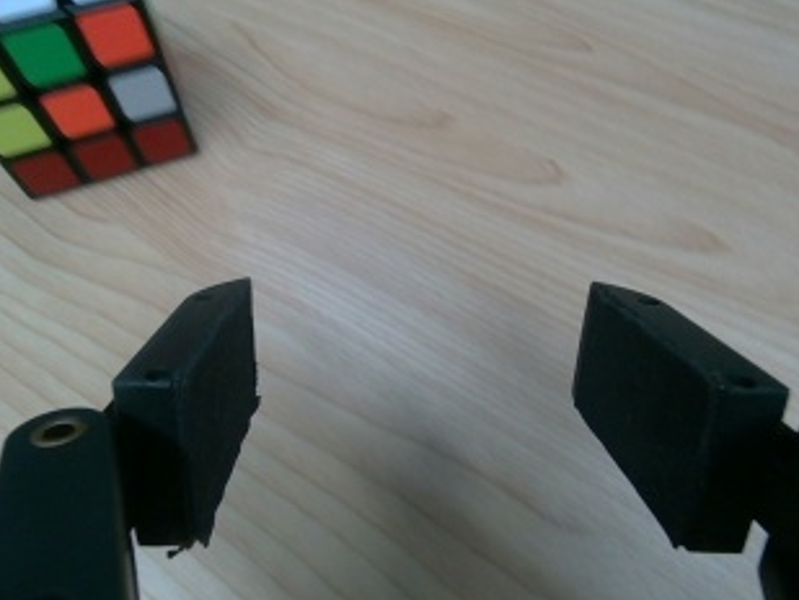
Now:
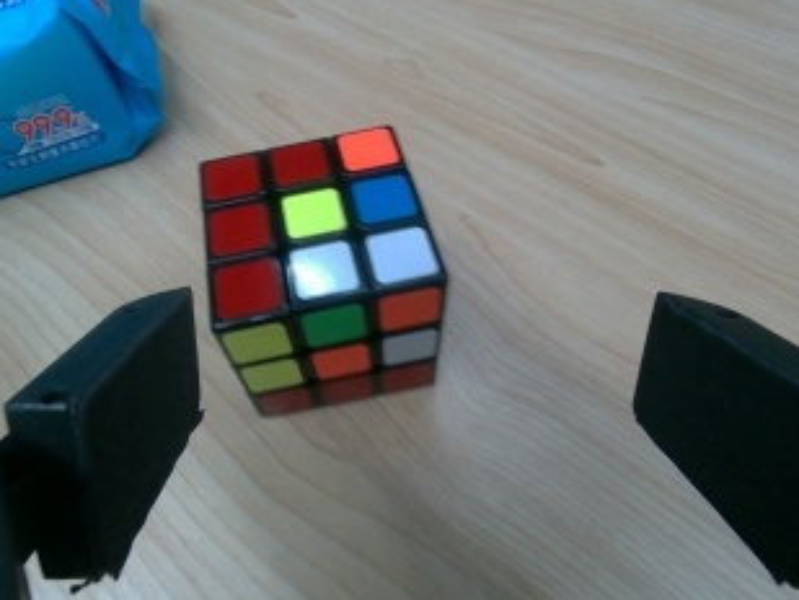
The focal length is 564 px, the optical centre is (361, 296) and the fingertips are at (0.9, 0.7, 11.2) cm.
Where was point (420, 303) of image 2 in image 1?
[123, 28]
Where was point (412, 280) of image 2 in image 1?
out of view
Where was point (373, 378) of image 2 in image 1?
[126, 142]
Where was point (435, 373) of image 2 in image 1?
[195, 140]
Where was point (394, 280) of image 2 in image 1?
out of view
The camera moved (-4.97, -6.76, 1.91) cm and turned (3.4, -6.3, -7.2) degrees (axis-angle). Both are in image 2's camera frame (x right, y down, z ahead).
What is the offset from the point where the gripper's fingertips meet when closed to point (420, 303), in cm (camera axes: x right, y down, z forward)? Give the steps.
In image 1: (123, 28)
Lens distortion: small
Without the rotation = (123, 28) rotated by (-3.4, 6.3, 7.2) degrees = (229, 54)
Parallax in y = 54 − 303 = -249 px
Pixels from centre = 54 − 296 = -242 px
Depth = (focal length × move down − pixels from centre × move ahead) / parallax = (564 × (-6.76) − (-242) × 1.91) / (-249) = (-3812.64 − (-462.22)) / (-249) = -3350.42 / (-249) = 13.5 cm
Right of the camera = (x − centre x) × depth / focal length = (420 − 361) × 13.5 / 564 = 1.4 cm
Down from the camera = (y − centre y) × depth / focal length = (303 − 296) × 13.5 / 564 = 0.2 cm
Offset = (right, down, depth) − fingertips = (1.4, 0.2, 13.5) − (0.9, 0.7, 11.2) = (0.5, -0.5, 2.3) cm
If I closed now, would that point be between the fingertips? no
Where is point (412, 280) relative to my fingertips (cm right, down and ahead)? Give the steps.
In image 1: out of view, so can't triangulate
Depth by eye ≈ 12.8 cm
Right of the camera = (x − centre x) × depth / focal length = (412 − 361) × 12.8 / 564 = 1.2 cm
Down from the camera = (y − centre y) × depth / focal length = (280 − 296) × 12.8 / 564 = -0.4 cm
Offset = (right, down, depth) − fingertips = (1.2, -0.4, 12.8) − (0.9, 0.7, 11.2) = (0.3, -1.1, 1.6) cm
If I closed now, would that point be between the fingertips? no
